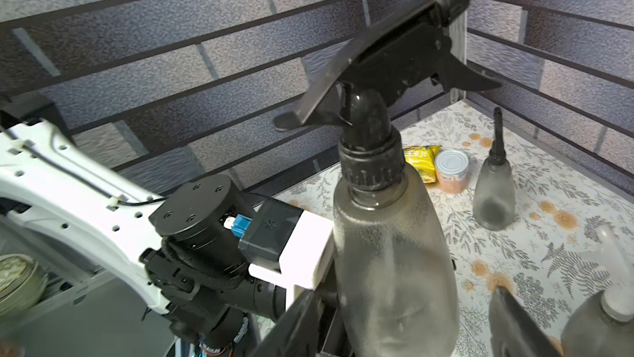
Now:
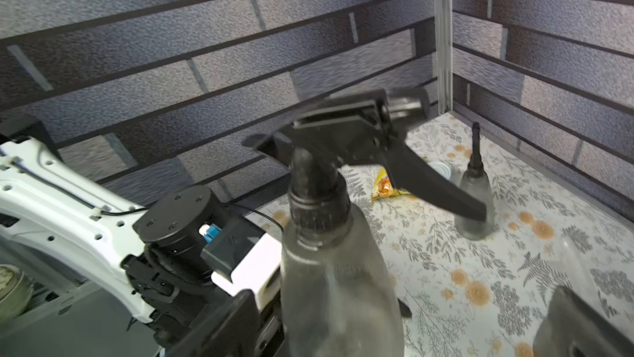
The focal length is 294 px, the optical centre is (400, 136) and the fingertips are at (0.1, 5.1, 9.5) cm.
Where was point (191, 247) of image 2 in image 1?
[213, 240]
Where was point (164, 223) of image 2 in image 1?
[182, 214]
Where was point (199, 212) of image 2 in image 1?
[220, 202]
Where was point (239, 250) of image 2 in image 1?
[280, 233]
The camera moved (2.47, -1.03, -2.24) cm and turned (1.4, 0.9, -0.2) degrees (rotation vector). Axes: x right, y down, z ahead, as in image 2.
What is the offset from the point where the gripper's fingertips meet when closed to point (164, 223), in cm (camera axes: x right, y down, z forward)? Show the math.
In image 1: (182, 214)
Lens distortion: small
Without the rotation = (182, 214) rotated by (-1.4, -0.9, 0.2) degrees = (173, 222)
Shift in x = 173 - 164 = 9 px, too small to triangulate
Estimated depth: about 24.2 cm
Right of the camera: about -19.5 cm
Down from the camera: about 6.6 cm
From the fingertips = (right, down, depth) - fingertips = (-19.5, 6.6, 24.2) - (0.1, 5.1, 9.5) = (-19.6, 1.5, 14.7) cm
Between the fingers? no
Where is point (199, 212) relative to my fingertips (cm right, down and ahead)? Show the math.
In image 1: (220, 202)
Lens distortion: small
Without the rotation = (220, 202) rotated by (-1.4, -0.9, 0.2) degrees = (212, 210)
Shift in x = 212 - 199 = 13 px
Pixels from centre = 212 - 400 = -188 px
Depth = (focal length * move right - pixels from centre * move ahead) / shift = (294 * 2.47 - (-188) * (-2.24)) / 13 = (726.18 - 421.12) / 13 = 305.06 / 13 = 23.5 cm
Right of the camera: about -16.1 cm
Down from the camera: about 5.6 cm
From the fingertips = (right, down, depth) - fingertips = (-16.1, 5.6, 23.5) - (0.1, 5.1, 9.5) = (-16.2, 0.5, 14.0) cm
Between the fingers? no
